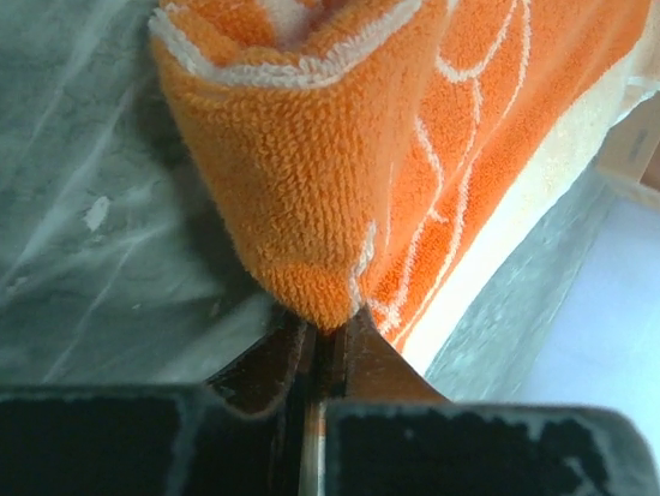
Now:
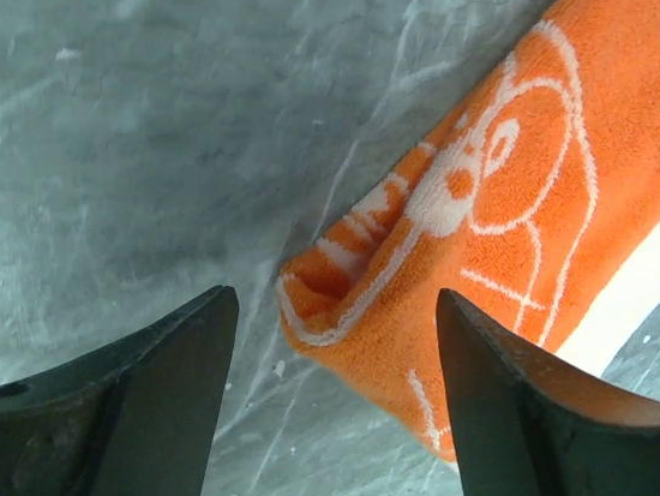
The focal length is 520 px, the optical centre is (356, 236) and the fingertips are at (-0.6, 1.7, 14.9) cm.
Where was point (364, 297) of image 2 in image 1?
[374, 29]
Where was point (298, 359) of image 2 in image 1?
[135, 202]
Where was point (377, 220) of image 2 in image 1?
out of view
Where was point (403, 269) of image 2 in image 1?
[420, 20]
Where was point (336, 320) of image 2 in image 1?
[320, 48]
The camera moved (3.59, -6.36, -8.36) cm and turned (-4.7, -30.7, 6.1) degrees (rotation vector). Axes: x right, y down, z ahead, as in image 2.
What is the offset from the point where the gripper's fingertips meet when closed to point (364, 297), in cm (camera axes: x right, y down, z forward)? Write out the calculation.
In image 1: (374, 29)
Lens distortion: small
With the camera's turn undone = (374, 29) rotated by (4.7, 30.7, -6.1) degrees = (664, -83)
Parallax in y = -83 - 297 = -380 px
Pixels from centre = -83 - 236 = -319 px
Depth = (focal length × move down - pixels from centre × move ahead) / parallax = (520 × (-6.36) - (-319) × (-8.36)) / (-380) = (-3307.2 - 2666.84) / (-380) = -5974.04 / (-380) = 15.7 cm
Right of the camera = (x - centre x) × depth / focal length = (364 - 356) × 15.7 / 520 = 0.2 cm
Down from the camera = (y - centre y) × depth / focal length = (297 - 236) × 15.7 / 520 = 1.8 cm
Offset = (right, down, depth) - fingertips = (0.2, 1.8, 15.7) - (-0.6, 1.7, 14.9) = (0.8, 0.1, 0.8) cm
If I closed now, would that point be between the fingertips? yes
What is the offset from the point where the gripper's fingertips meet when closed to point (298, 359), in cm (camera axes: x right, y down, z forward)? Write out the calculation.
In image 1: (135, 202)
Lens distortion: small
With the camera's turn undone = (135, 202) rotated by (4.7, 30.7, -6.1) degrees = (421, 170)
Parallax in y = 170 - 359 = -189 px
Pixels from centre = 170 - 236 = -66 px
Depth = (focal length × move down - pixels from centre × move ahead) / parallax = (520 × (-6.36) - (-66) × (-8.36)) / (-189) = (-3307.2 - 551.76) / (-189) = -3858.96 / (-189) = 20.4 cm
Right of the camera = (x - centre x) × depth / focal length = (298 - 356) × 20.4 / 520 = -2.3 cm
Down from the camera = (y - centre y) × depth / focal length = (359 - 236) × 20.4 / 520 = 4.8 cm
Offset = (right, down, depth) - fingertips = (-2.3, 4.8, 20.4) - (-0.6, 1.7, 14.9) = (-1.7, 3.1, 5.5) cm
If I closed now, would that point be between the fingertips? no
